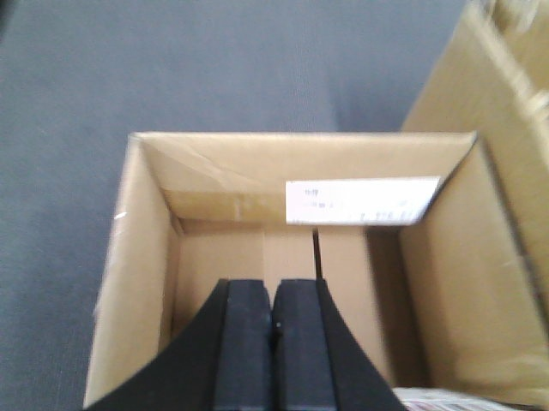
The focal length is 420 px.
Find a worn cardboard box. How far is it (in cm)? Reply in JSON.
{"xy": [201, 218], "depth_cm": 35.1}
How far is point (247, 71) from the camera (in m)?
0.516
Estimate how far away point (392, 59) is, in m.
0.545
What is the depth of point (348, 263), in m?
0.350
